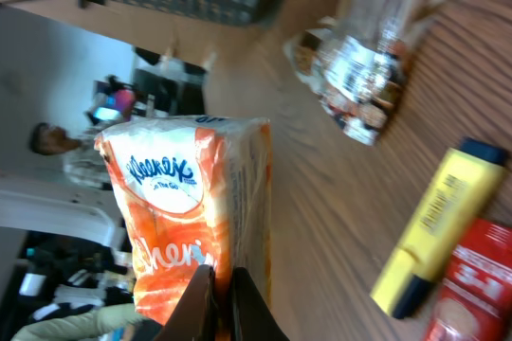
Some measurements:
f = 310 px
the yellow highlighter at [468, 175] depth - 161mm.
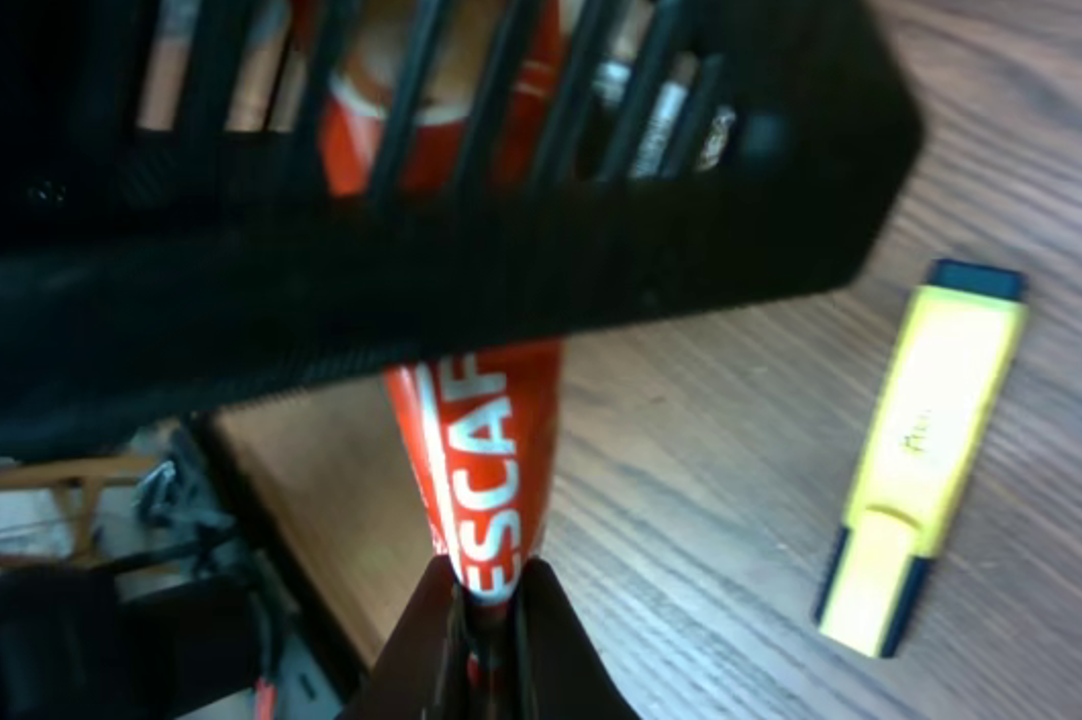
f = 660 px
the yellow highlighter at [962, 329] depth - 180mm.
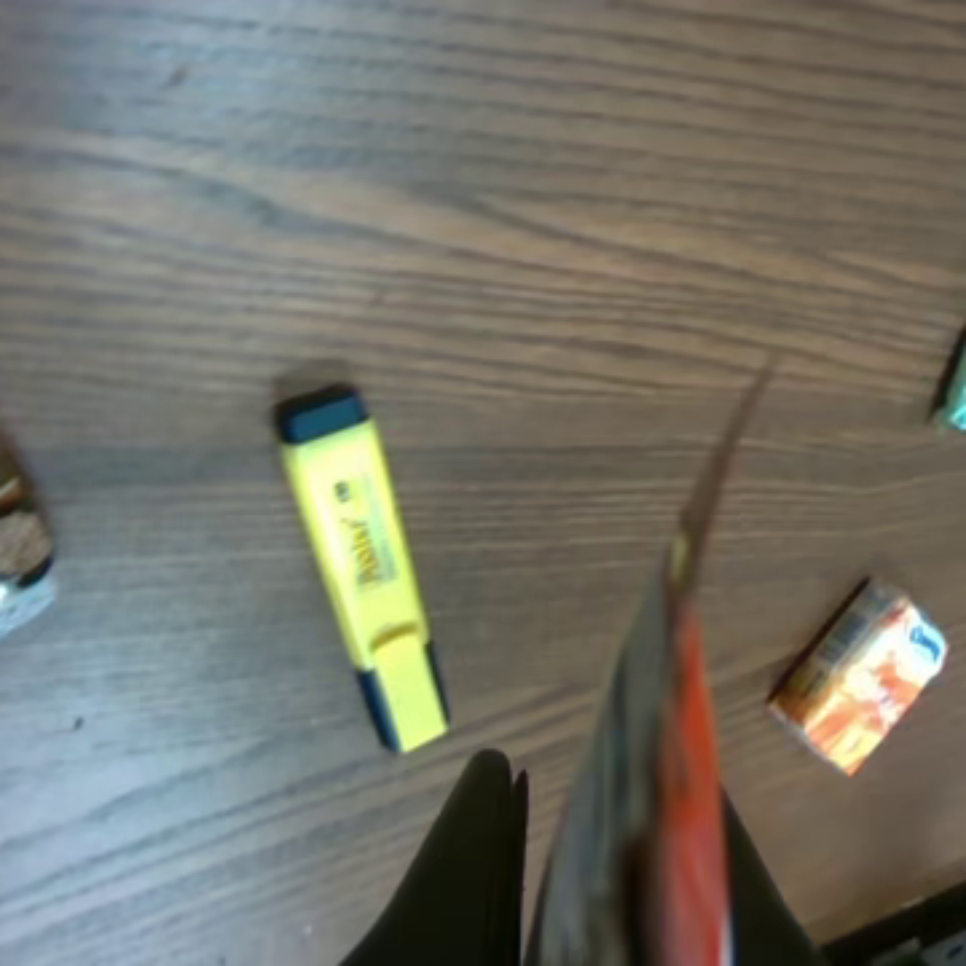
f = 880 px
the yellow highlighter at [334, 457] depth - 230mm.
